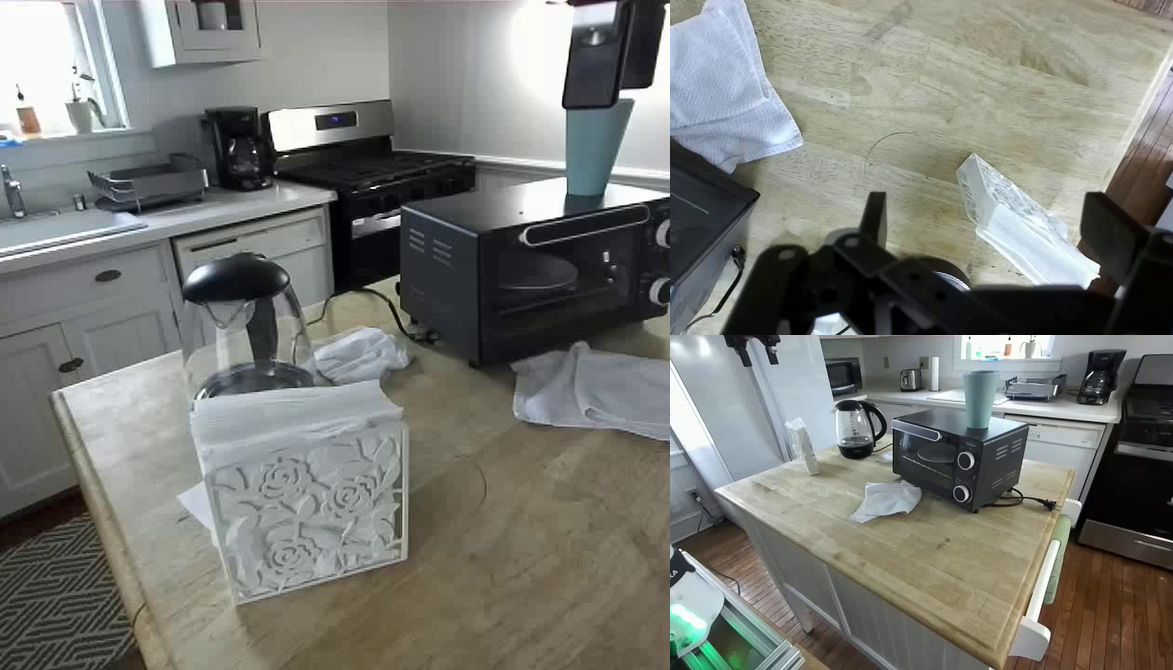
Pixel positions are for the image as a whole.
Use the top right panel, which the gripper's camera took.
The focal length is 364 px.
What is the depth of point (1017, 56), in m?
0.496
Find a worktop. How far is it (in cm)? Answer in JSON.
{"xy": [904, 96], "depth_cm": 51.4}
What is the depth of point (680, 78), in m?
0.485
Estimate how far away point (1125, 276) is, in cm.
13.0
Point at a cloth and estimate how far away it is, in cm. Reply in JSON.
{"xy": [713, 82], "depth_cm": 48.9}
